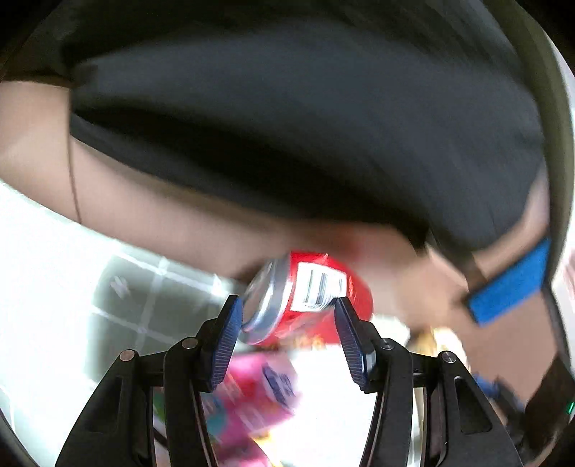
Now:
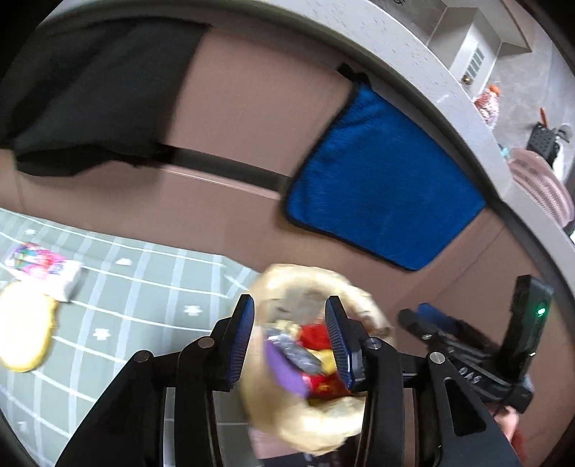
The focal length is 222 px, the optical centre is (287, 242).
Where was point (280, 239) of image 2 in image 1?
[450, 317]
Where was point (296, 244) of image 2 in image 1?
[453, 320]
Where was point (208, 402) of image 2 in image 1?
on the gripper
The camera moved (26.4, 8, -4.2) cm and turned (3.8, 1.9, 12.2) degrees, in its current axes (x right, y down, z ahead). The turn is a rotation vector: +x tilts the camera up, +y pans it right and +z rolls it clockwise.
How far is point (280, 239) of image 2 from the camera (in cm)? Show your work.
In image 1: (450, 317)
Lens distortion: too large to triangulate
Depth by eye ≈ 29.5 cm
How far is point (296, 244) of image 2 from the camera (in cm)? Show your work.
In image 1: (453, 320)
Lens distortion: too large to triangulate
Depth by eye ≈ 30.5 cm
